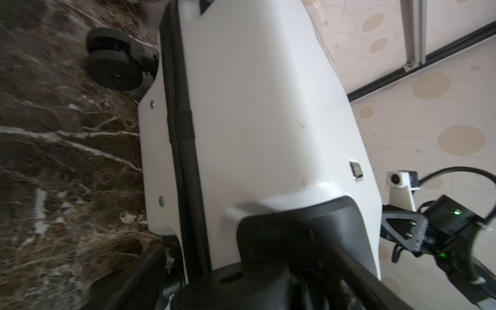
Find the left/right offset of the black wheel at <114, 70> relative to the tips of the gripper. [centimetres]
Left by 15.0 centimetres.

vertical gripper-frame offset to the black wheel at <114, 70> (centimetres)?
Up by 7.9 centimetres.

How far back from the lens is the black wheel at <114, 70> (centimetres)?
19.8 centimetres.

